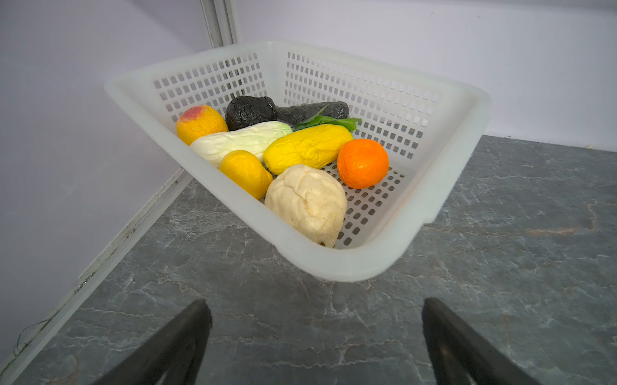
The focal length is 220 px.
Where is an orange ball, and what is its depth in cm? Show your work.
Pixel: (363, 165)
Edges: (337, 163), (388, 163)
Span in pixels = 388 - 337 = 51 px
True span: about 5.8 cm
Depth = focal length * true span / span in pixels = 220 * 5.8 / 51 = 25.0 cm
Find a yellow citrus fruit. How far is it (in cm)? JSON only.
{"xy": [241, 165], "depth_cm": 22.1}
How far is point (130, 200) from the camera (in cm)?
27.2
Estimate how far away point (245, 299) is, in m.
0.19
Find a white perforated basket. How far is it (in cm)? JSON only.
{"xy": [423, 114], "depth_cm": 26.0}
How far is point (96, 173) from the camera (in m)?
0.23
